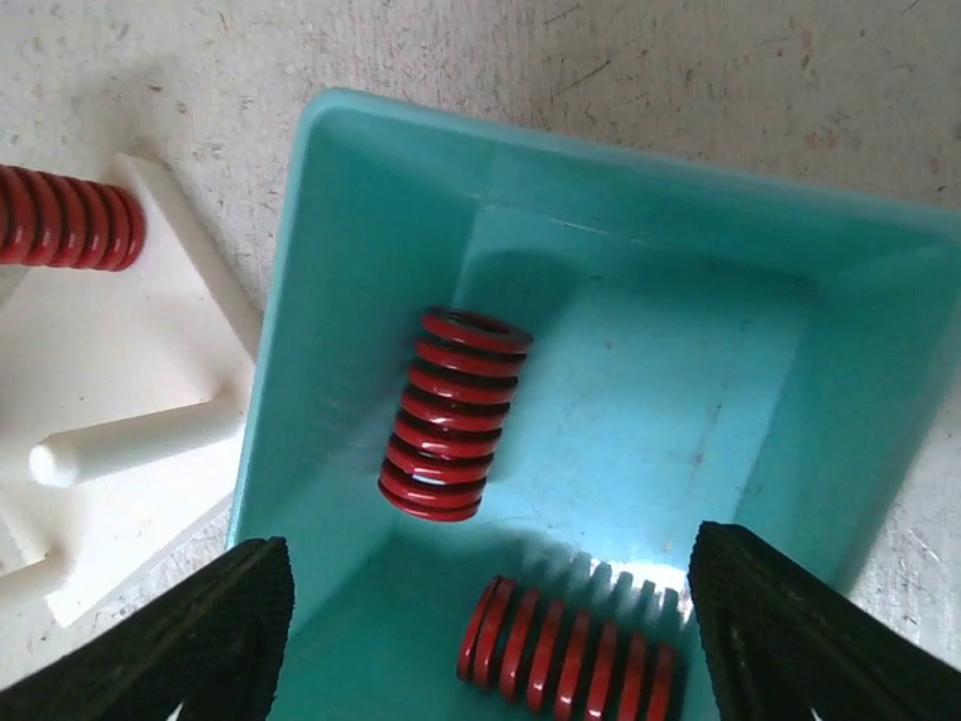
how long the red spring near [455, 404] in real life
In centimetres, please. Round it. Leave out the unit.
5
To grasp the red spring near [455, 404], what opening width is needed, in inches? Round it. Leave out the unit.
1
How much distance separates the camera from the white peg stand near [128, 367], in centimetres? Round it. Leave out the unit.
21
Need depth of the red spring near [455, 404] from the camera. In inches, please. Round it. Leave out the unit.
6
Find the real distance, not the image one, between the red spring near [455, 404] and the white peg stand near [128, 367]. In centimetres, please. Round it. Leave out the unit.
14
